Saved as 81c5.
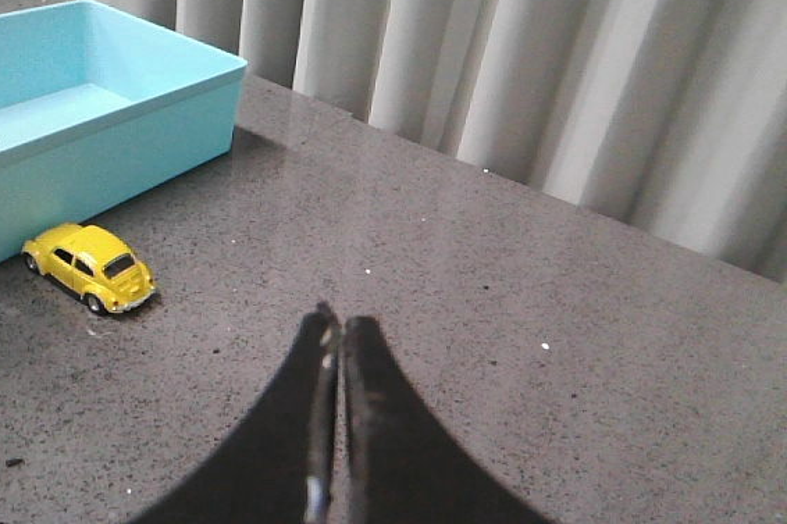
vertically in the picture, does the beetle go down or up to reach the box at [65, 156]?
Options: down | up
up

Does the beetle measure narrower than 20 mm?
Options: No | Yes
No

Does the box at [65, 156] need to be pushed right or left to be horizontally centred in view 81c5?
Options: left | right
right

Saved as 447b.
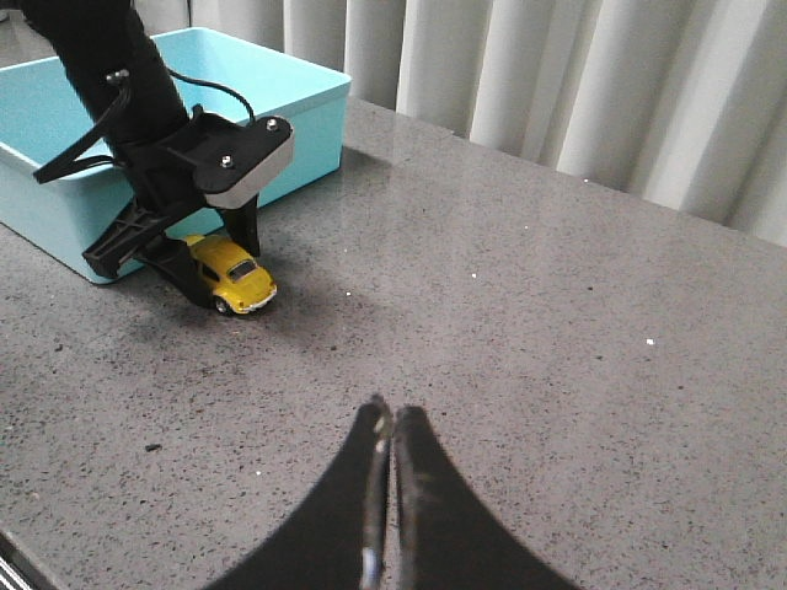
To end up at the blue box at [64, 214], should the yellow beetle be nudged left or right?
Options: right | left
left

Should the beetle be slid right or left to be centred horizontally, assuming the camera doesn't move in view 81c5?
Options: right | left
right

